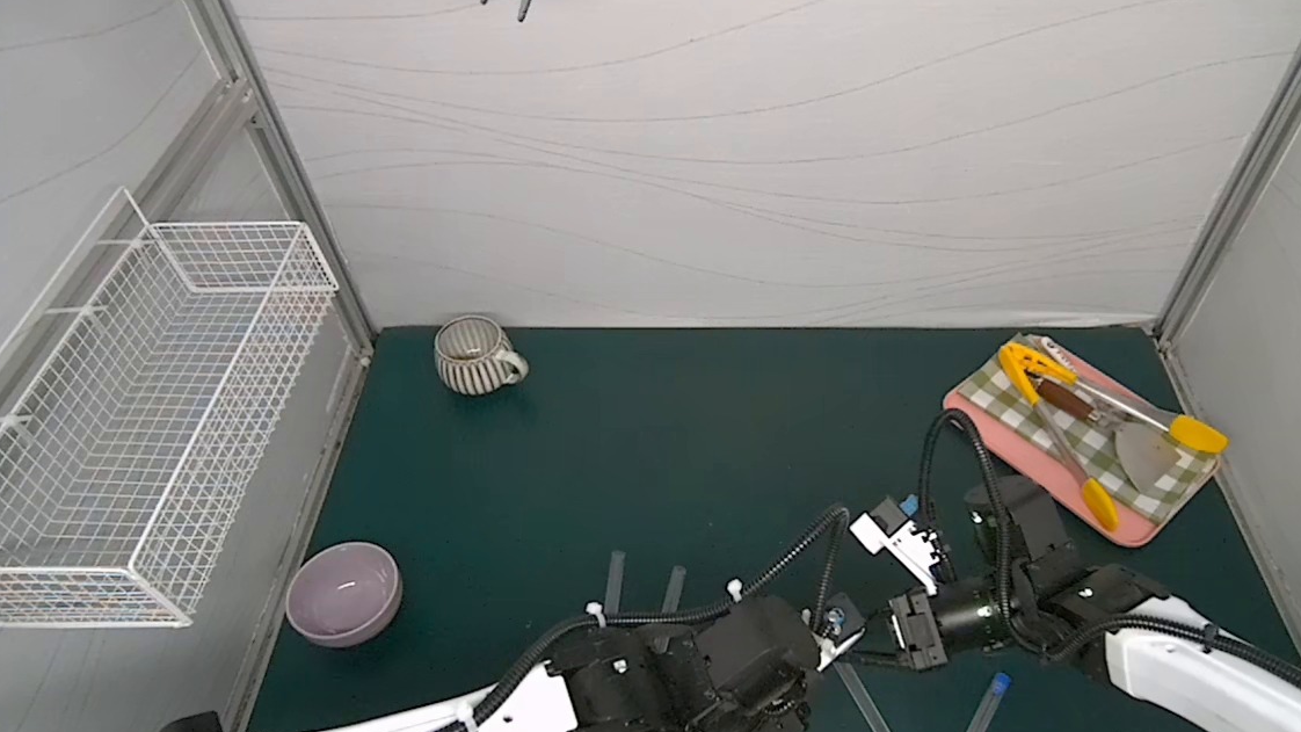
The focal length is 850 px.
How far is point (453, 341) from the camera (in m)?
1.17
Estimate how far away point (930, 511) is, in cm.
74.3
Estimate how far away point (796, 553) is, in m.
0.55
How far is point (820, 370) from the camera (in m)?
1.17
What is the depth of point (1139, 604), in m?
0.60
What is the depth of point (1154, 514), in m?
1.02
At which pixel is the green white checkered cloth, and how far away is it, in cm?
(1125, 453), 107.6 cm
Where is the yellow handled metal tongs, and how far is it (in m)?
(1031, 369), 1.164 m
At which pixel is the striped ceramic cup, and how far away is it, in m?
(475, 359), 1.106 m
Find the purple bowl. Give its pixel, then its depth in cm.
(348, 594), 93.8 cm
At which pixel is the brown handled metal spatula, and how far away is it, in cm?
(1147, 455), 108.9 cm
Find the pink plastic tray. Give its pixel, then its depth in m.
(1109, 378), 1.172 m
